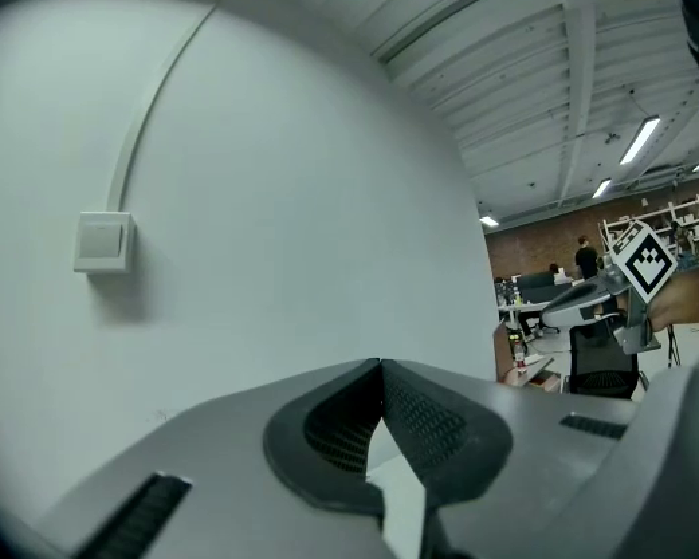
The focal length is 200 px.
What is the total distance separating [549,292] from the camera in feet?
7.816

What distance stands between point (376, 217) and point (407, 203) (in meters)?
0.230

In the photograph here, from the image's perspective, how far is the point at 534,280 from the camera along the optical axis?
8.624ft

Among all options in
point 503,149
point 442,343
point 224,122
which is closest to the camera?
point 224,122

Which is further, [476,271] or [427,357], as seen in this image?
[476,271]

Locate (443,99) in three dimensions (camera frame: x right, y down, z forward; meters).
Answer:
(0.768, -1.569, 1.240)

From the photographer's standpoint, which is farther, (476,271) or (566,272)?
(566,272)

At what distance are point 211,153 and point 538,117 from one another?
9.263ft

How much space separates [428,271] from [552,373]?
4.377ft

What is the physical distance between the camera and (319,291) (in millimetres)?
470

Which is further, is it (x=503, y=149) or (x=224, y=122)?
(x=503, y=149)

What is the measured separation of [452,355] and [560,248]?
19.400 ft

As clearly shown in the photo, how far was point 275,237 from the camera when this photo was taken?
1.378ft

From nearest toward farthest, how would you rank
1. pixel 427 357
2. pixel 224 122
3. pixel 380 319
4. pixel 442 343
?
pixel 224 122 → pixel 380 319 → pixel 427 357 → pixel 442 343

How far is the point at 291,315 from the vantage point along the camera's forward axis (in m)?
0.421

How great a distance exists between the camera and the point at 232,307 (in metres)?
0.354

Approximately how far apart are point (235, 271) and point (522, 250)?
21.400ft

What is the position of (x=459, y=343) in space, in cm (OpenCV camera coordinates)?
(52.8, 32.9, 88.7)

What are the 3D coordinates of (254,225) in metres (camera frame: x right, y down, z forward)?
(-0.196, -0.105, 0.393)

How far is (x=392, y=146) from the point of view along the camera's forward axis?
770mm

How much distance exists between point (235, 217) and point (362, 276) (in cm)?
34.1

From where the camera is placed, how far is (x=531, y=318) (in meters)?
2.946

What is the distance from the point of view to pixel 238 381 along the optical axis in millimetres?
338
